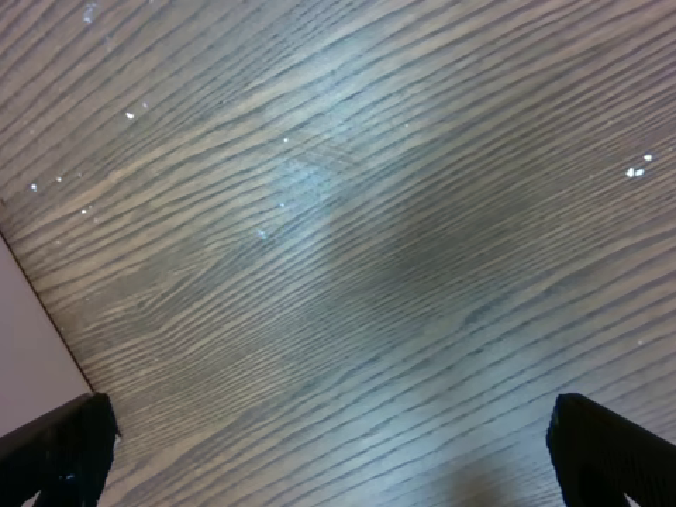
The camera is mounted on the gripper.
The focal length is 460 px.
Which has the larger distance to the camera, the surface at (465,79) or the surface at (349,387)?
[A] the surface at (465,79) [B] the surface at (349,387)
B

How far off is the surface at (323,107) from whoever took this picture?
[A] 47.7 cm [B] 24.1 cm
B

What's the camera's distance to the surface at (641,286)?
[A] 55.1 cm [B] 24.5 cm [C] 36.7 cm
B

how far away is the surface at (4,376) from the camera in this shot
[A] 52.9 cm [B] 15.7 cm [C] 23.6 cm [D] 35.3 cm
C

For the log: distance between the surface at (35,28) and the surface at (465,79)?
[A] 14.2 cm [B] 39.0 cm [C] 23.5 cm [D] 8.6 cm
C

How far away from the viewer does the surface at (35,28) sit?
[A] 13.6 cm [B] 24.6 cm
B

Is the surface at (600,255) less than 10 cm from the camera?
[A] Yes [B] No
B

